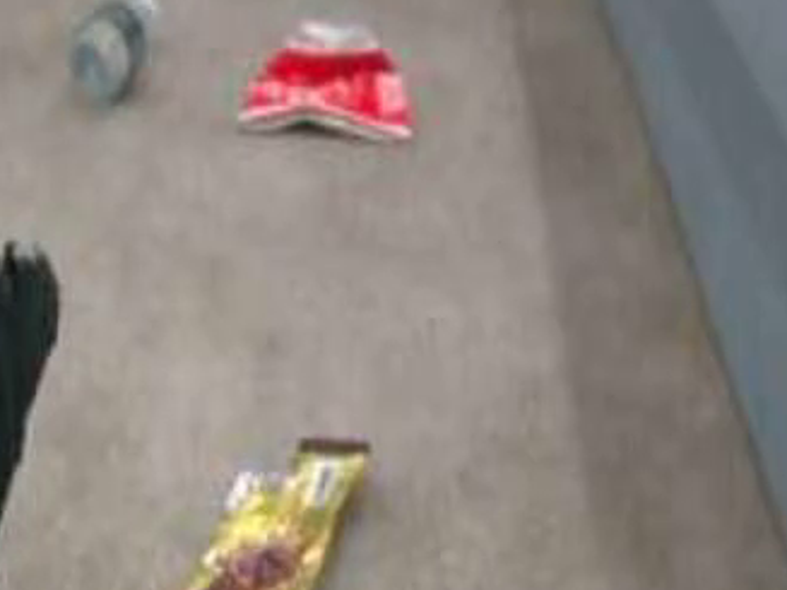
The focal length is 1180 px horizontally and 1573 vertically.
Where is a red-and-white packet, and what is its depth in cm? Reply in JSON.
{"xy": [333, 78], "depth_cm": 118.4}
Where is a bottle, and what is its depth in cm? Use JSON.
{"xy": [116, 37], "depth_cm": 115.7}
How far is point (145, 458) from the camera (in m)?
0.781
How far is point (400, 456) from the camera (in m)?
0.807
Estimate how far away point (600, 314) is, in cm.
96.7
